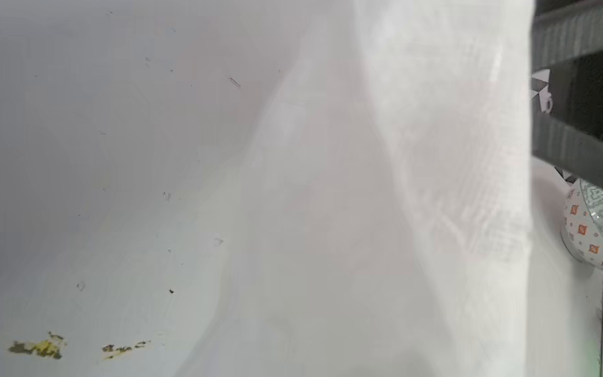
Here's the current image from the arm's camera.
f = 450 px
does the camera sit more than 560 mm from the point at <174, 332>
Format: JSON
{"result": false}

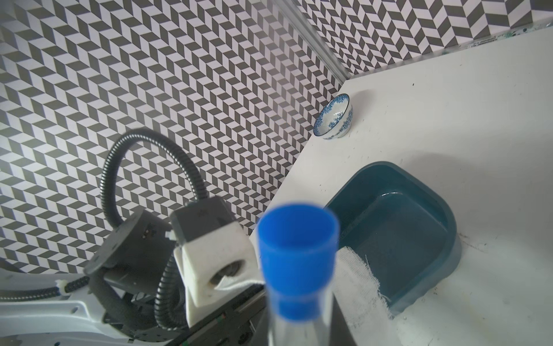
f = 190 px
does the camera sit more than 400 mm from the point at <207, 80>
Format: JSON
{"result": true}

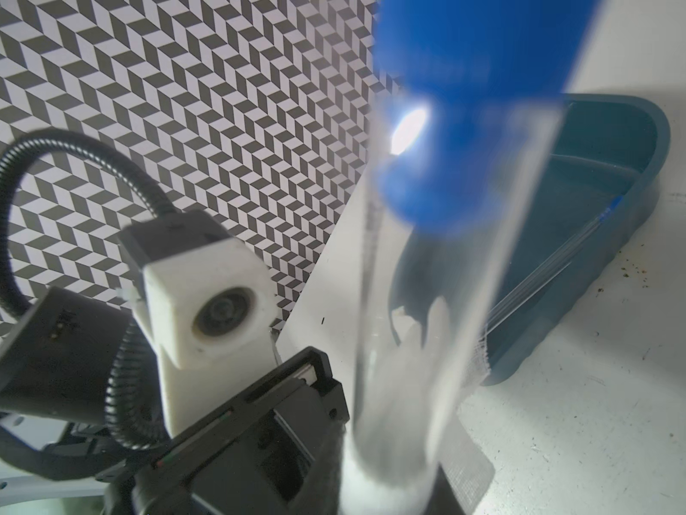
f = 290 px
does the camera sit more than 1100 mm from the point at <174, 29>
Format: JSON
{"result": false}

